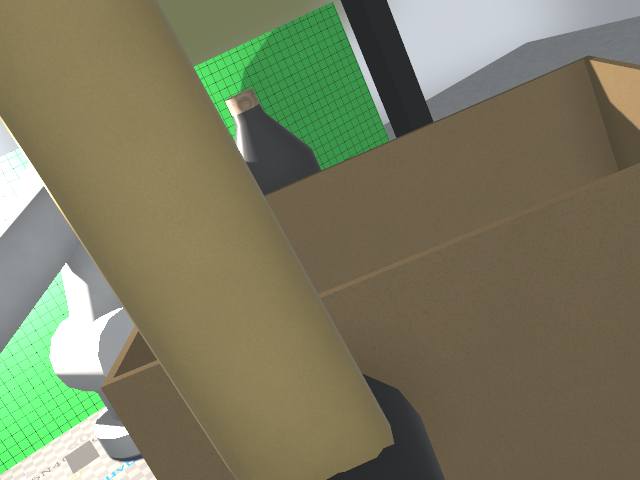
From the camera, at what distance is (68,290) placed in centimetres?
78.1

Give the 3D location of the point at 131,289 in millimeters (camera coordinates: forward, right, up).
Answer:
(260, -70, -18)

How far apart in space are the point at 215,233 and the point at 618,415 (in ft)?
0.908

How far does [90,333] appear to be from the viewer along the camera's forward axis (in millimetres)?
759

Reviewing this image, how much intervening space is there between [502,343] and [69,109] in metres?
0.260

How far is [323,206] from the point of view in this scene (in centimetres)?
66.8

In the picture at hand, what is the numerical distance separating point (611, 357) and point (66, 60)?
1.046 feet

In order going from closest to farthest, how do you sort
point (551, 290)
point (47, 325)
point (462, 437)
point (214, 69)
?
point (551, 290) < point (462, 437) < point (47, 325) < point (214, 69)

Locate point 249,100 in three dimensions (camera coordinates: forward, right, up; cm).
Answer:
(68.3, -6.8, 13.5)

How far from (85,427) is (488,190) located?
1.977 ft

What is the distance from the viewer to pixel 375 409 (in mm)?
304

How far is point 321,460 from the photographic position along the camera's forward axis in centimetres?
28.1

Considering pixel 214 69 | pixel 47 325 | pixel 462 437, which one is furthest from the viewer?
pixel 214 69

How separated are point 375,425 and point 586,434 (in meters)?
0.172

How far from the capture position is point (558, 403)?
1.315 ft

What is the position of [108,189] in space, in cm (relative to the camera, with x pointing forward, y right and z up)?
(24.3, -7.3, 1.7)

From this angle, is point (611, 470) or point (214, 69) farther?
point (214, 69)

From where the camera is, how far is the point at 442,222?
2.210ft

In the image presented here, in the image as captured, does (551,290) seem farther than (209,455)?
No

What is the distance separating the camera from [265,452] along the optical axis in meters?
0.278

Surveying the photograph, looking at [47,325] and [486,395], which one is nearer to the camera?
[486,395]

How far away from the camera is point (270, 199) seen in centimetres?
66.5

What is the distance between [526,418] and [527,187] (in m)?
0.311
